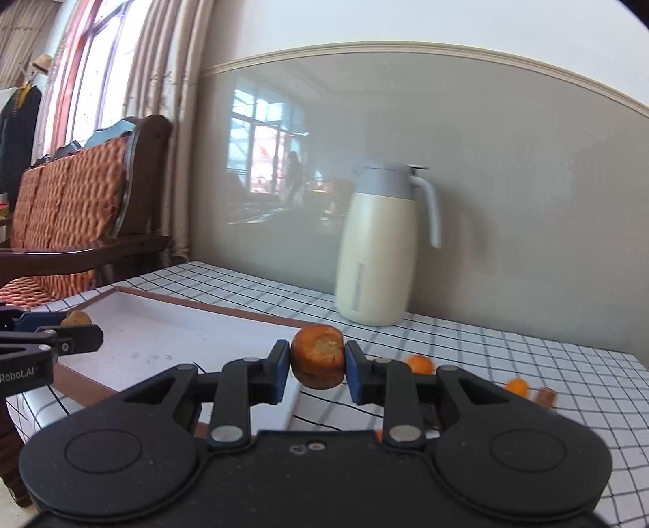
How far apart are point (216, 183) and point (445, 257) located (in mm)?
590

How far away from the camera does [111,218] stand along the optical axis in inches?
25.27

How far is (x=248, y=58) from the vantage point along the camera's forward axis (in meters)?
0.628

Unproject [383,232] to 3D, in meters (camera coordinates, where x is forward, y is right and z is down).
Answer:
(0.461, 0.105, -0.068)

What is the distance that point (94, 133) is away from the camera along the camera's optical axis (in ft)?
2.628

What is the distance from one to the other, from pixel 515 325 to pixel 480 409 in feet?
1.920

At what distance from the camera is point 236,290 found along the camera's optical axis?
0.604 m

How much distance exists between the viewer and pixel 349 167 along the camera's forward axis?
1.962 feet

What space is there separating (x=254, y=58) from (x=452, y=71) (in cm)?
48.9

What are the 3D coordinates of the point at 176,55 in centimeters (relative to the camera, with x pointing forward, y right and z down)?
(63.3, -40.8, -64.3)

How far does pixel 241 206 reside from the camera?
727 mm

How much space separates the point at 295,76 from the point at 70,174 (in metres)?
0.889

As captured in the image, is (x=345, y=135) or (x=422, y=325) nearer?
(x=422, y=325)

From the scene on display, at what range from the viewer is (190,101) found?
2.231ft

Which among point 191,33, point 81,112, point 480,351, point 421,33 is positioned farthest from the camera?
point 81,112

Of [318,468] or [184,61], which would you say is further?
[184,61]

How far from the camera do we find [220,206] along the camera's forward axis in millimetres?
755

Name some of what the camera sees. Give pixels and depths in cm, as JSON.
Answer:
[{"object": "squat orange-brown fruit", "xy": [317, 362], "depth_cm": 12.3}, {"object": "cloth", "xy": [527, 366], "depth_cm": 38.2}]
